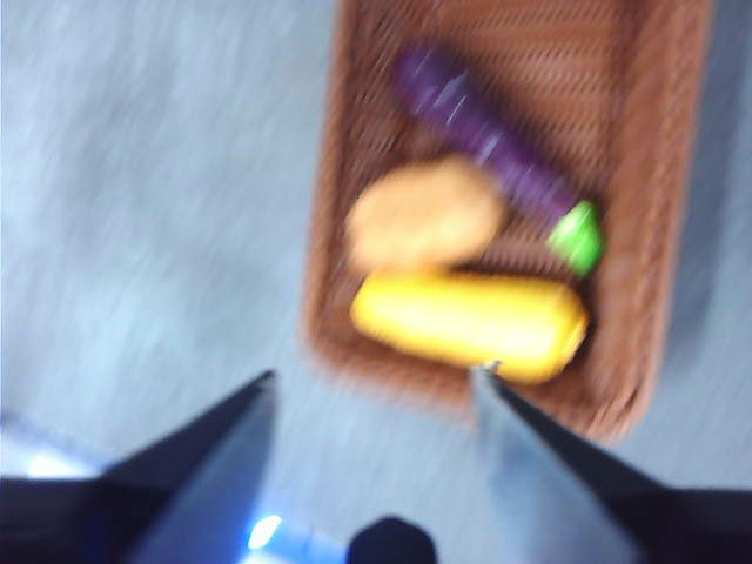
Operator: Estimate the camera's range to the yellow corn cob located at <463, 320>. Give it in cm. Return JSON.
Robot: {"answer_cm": 29.0}
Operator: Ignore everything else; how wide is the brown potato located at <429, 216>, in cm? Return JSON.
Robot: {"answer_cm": 5.8}
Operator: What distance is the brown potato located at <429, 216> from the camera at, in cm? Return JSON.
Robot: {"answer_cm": 27.8}
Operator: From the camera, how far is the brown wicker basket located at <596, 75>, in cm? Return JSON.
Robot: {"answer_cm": 30.2}
